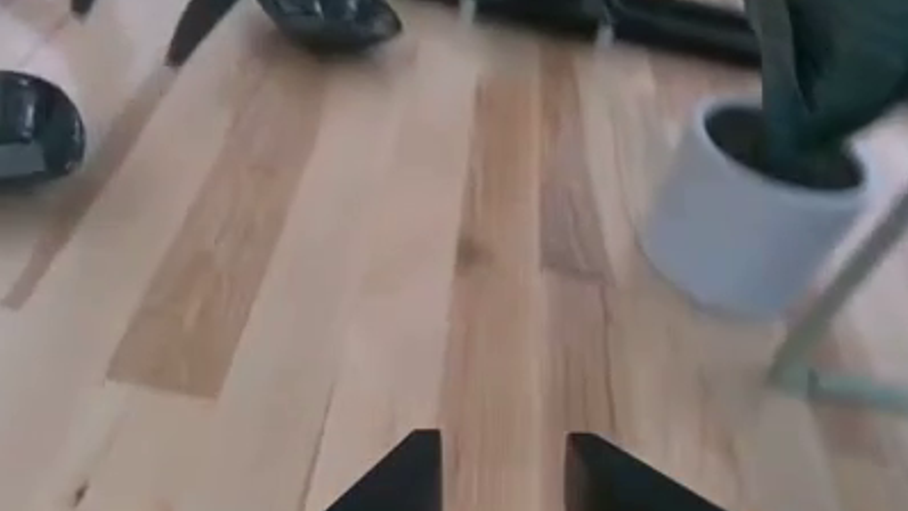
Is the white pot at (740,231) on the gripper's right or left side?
right
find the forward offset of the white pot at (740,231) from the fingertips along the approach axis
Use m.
0.250 meters
